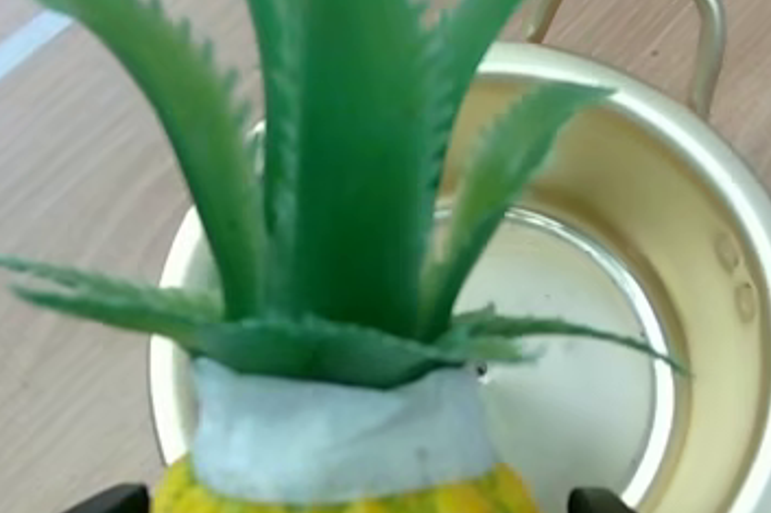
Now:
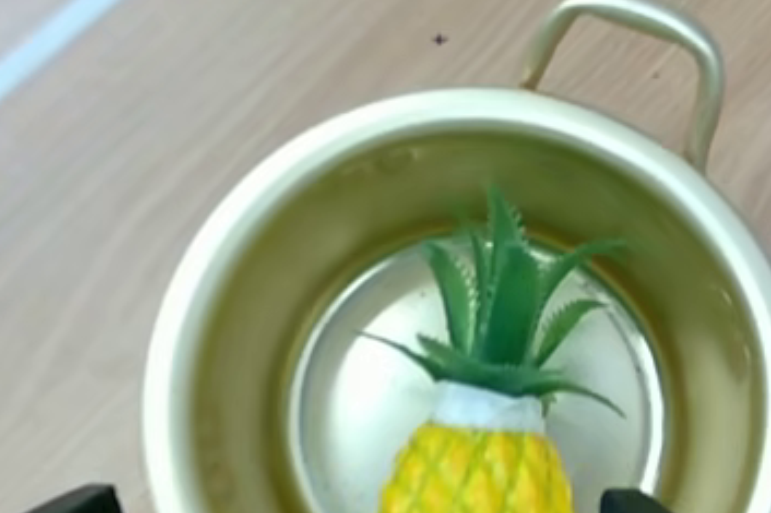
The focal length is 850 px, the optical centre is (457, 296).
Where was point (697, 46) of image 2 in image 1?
out of view
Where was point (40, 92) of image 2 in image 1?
[45, 70]
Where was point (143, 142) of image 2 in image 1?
[147, 118]
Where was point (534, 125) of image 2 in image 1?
[539, 74]
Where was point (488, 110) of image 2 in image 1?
[493, 60]
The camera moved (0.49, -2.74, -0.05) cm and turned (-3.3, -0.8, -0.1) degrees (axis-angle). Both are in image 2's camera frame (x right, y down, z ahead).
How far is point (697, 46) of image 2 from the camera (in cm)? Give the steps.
Same point in image 1: out of view, so can't triangulate
Depth ≈ 21.5 cm
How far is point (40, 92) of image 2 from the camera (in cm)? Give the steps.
Same point in image 1: (45, 70)
Lens distortion: small
With the camera's turn undone = (45, 70) rotated by (3.3, 0.8, 0.1) degrees = (53, 18)
Shift in y = 18 - 92 = -74 px
Pixels from centre = 18 - 296 = -278 px
Depth = (focal length * move down - pixels from centre * move ahead) / shift = (850 * (-2.74) - (-278) * (-0.05)) / (-74) = (-2329 - 13.9) / (-74) = -2342.9 / (-74) = 31.7 cm
